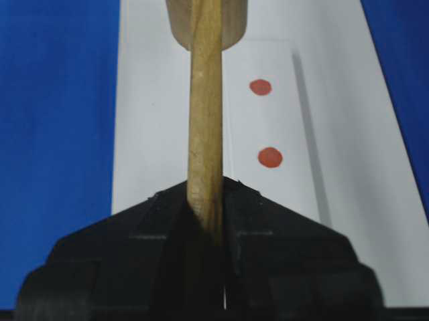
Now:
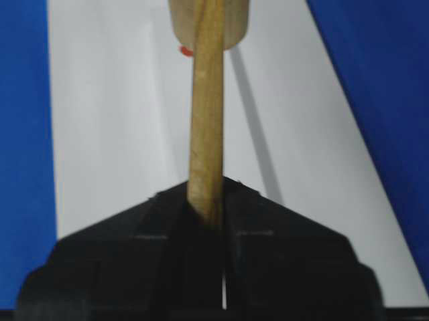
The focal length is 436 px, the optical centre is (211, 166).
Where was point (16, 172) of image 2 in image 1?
[72, 186]
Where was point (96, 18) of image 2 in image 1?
[166, 37]
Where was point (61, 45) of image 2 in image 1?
[128, 60]
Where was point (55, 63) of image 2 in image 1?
[121, 78]
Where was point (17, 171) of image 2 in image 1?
[73, 185]
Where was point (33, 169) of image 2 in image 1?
[89, 185]
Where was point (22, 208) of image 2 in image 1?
[74, 224]
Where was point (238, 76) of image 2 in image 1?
[303, 119]
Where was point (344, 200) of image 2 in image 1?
[397, 265]
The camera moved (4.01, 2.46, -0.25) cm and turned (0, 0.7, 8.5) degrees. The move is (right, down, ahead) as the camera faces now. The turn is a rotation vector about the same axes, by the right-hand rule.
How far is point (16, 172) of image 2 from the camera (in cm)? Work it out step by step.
Same point in image 1: (72, 186)
Lens distortion: small
With the camera's turn undone = (72, 186) rotated by (0, -0.7, -8.5) degrees = (71, 207)
Disparity in x = 71 - 16 = 55 px
Pixels from centre = 71 - 211 = -140 px
Depth = (focal length * move right - pixels from centre * move ahead) / disparity = (436 * 4.01 - (-140) * (-0.25)) / 55 = (1748.36 - 35) / 55 = 1713.36 / 55 = 31.2 cm
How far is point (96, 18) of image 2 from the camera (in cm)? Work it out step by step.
Same point in image 1: (166, 37)
Lens distortion: small
With the camera's turn undone = (166, 37) rotated by (0, -0.7, -8.5) degrees = (142, 45)
Disparity in x = 142 - 96 = 46 px
Pixels from centre = 142 - 211 = -69 px
Depth = (focal length * move right - pixels from centre * move ahead) / disparity = (436 * 4.01 - (-69) * (-0.25)) / 46 = (1748.36 - 17.25) / 46 = 1731.11 / 46 = 37.6 cm
